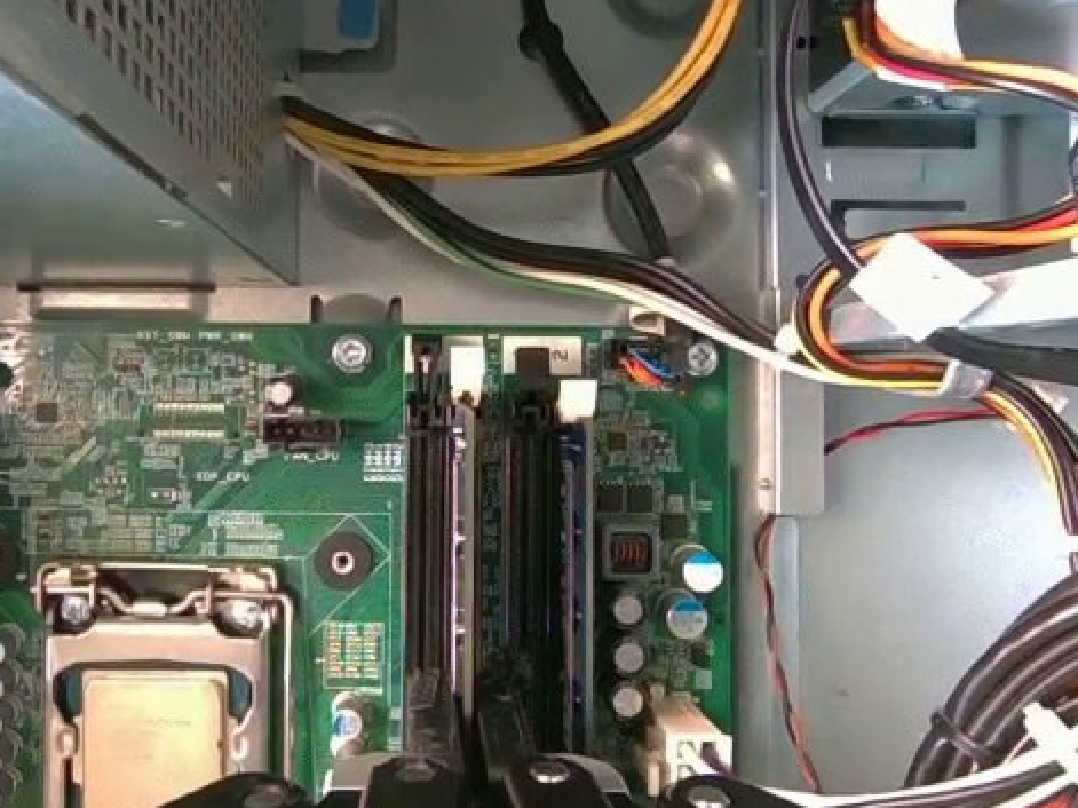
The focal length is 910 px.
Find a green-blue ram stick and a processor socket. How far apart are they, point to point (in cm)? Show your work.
Green-blue ram stick: at (575, 577), depth ≈ 16.8 cm
Processor socket: at (147, 735), depth ≈ 18.3 cm
Offset across the image ≈ 9.1 cm
Depth offset = 18.3 − 16.8 = 1.5 cm
Distance = √(offset across the image² + depth offset²) = √(9.1² + 1.5²) = 9.2 cm
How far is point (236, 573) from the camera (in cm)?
18.8
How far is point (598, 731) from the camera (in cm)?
17.7
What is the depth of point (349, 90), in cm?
20.3
